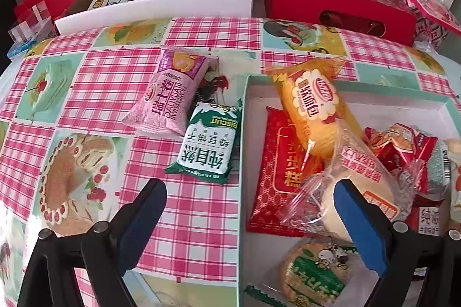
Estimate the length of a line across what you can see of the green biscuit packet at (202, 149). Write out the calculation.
Real span: about 6.4 cm
Opposite edges: (196, 177), (214, 104)
Apparent span = sqrt((214 - 196)^2 + (177 - 104)^2) = 75 px
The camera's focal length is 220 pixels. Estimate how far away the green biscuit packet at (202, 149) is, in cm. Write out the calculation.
Depth = focal length * real span / apparent span = 220 * 6.4 / 75 = 18.8 cm
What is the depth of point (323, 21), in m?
0.367
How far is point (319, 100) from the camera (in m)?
0.155
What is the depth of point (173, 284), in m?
0.129
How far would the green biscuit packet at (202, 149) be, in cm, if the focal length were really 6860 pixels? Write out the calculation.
Depth = focal length * real span / apparent span = 6860 * 6.4 / 75 = 585.4 cm
